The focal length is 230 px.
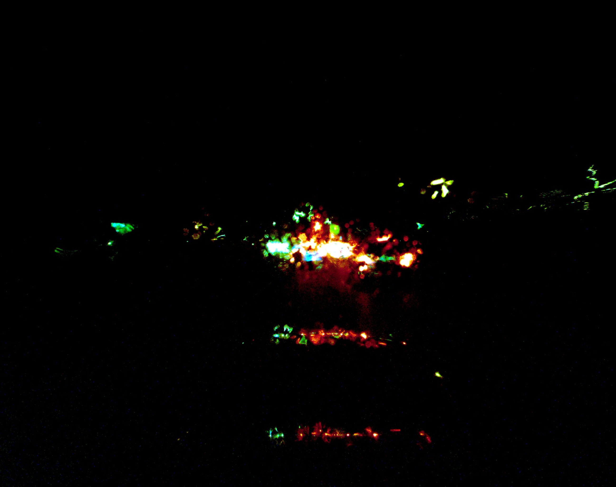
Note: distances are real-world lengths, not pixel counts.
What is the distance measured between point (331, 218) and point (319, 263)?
48039 mm

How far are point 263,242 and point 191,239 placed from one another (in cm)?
1519

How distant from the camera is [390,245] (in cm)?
812

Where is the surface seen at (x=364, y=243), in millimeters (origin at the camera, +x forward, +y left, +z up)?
(8243, -1868, -43)

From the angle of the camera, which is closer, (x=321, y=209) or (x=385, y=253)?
(x=385, y=253)

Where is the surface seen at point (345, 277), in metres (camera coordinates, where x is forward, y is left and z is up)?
(10.14, -1.45, -1.53)

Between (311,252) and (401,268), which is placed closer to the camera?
(401,268)

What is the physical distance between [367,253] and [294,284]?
2.90 m

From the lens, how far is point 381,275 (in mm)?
8080

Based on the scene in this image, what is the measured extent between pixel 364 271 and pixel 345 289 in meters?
0.99

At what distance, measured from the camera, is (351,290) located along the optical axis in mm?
7374

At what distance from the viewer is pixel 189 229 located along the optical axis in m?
48.9

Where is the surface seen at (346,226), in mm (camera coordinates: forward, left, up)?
(61526, -9110, 4051)

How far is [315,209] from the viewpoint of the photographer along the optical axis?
202ft

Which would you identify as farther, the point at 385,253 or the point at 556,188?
the point at 556,188

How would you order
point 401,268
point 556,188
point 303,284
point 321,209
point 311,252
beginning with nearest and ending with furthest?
point 401,268, point 303,284, point 311,252, point 556,188, point 321,209

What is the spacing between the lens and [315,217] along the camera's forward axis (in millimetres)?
61936

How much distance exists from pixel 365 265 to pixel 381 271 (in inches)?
21.9

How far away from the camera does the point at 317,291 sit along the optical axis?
7.24 metres

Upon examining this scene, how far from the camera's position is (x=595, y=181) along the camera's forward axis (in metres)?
17.3

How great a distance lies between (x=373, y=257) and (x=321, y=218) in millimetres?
54163

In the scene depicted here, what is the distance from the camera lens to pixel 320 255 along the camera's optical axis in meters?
14.5

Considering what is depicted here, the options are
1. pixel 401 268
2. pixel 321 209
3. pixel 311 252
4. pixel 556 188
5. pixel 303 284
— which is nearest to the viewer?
pixel 401 268
